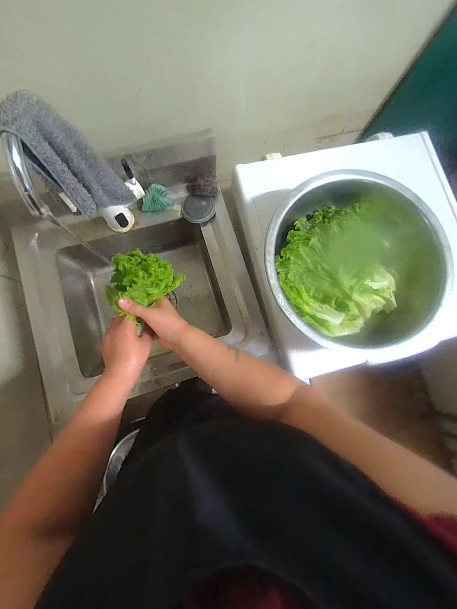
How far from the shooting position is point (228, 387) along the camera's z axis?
14.99 inches

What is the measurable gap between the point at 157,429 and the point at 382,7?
1.083 metres

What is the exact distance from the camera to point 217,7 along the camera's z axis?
509mm

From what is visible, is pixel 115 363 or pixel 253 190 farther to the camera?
pixel 253 190

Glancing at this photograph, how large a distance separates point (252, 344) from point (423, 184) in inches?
24.25

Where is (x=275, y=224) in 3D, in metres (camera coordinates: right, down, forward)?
(0.088, -0.151, 0.474)

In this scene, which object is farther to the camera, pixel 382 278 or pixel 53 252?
pixel 53 252

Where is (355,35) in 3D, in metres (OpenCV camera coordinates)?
(0.301, -0.639, 0.599)

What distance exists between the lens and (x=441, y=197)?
643 mm

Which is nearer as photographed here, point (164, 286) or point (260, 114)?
point (164, 286)

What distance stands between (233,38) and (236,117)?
0.150 m

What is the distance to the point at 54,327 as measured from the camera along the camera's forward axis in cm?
59.0

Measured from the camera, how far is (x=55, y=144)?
1.108ft

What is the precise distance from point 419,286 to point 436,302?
45 millimetres

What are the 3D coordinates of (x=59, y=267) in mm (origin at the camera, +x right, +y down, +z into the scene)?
(-420, -92, 625)

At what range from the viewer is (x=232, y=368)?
385mm

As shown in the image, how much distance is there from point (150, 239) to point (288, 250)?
423 millimetres

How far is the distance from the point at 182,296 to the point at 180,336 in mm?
396

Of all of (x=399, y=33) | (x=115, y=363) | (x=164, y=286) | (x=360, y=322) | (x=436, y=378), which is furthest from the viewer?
(x=436, y=378)

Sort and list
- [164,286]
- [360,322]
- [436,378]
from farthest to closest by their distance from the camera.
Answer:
[436,378] > [360,322] > [164,286]

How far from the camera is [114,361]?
40.1cm

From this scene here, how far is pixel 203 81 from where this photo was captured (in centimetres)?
59.8

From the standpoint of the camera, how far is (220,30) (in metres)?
0.535
